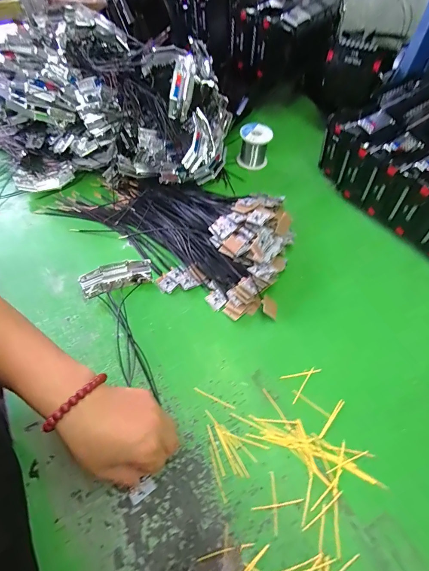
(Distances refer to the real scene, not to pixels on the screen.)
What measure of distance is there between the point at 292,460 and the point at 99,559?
0.206m

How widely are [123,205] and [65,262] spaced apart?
141 millimetres

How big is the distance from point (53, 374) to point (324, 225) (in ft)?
1.544

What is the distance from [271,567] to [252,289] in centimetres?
29.1

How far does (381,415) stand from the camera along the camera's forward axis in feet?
1.165

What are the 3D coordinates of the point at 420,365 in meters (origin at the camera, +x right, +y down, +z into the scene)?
(0.261, 0.101, 0.388)

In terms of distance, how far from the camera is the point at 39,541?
28.8 centimetres

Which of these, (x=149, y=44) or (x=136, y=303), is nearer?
(x=136, y=303)

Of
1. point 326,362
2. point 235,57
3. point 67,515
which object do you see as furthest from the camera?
point 235,57

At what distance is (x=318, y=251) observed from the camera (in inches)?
19.97

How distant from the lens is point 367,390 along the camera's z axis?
37.3cm

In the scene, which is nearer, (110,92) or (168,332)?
(168,332)

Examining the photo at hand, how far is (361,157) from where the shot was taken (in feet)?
1.610

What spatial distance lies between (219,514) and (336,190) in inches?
21.33

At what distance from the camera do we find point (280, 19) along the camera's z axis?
22.71 inches

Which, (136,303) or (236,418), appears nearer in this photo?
(236,418)

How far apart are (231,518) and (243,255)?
31.2cm

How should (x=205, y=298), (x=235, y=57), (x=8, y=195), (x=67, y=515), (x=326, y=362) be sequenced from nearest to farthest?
(x=67, y=515) < (x=326, y=362) < (x=205, y=298) < (x=8, y=195) < (x=235, y=57)

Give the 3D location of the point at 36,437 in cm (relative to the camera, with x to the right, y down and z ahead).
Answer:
(-19.8, 17.0, 34.1)

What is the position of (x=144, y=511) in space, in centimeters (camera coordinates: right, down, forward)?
(-6.9, 22.3, 30.3)

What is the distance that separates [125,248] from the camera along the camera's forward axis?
1.625 feet

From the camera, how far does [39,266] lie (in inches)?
18.69

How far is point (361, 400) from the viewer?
0.365m
